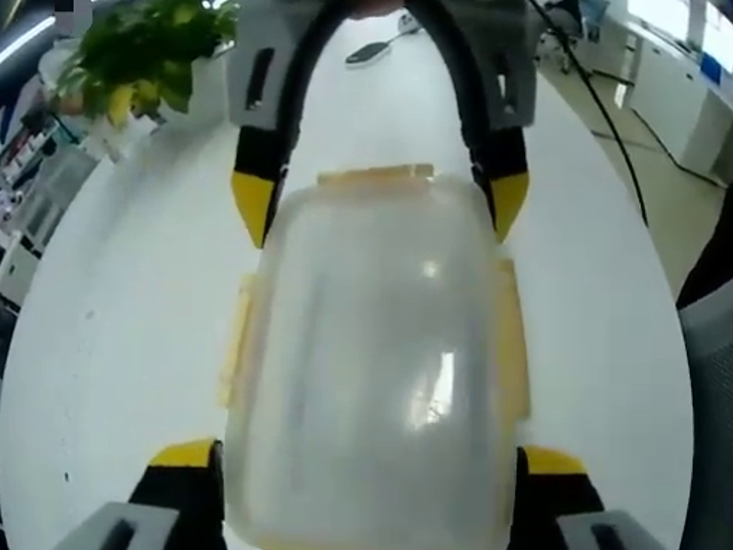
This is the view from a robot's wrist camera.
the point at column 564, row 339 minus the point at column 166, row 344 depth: -0.058m
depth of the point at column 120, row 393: 0.201m
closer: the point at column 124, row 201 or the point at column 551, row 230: the point at column 551, row 230
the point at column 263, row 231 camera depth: 0.141m
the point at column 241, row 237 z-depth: 0.257m
